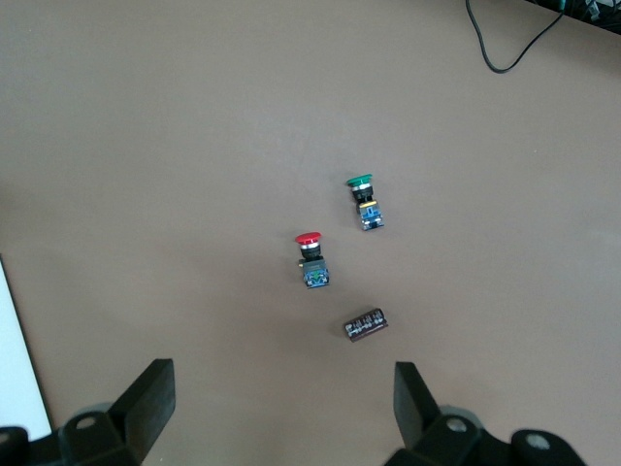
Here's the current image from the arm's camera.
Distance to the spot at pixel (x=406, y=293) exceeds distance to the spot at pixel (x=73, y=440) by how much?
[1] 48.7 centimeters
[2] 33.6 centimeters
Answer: 1
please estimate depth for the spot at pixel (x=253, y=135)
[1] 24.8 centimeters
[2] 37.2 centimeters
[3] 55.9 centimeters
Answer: 3
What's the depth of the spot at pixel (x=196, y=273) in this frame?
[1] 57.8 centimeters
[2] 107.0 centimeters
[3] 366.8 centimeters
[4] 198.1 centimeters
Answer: 1
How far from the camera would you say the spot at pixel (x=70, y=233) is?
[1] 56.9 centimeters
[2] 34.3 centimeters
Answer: 1
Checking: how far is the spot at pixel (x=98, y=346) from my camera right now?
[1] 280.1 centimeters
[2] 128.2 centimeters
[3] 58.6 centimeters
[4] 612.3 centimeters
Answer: 3
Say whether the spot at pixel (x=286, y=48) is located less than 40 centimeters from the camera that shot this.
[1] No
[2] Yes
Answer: 1
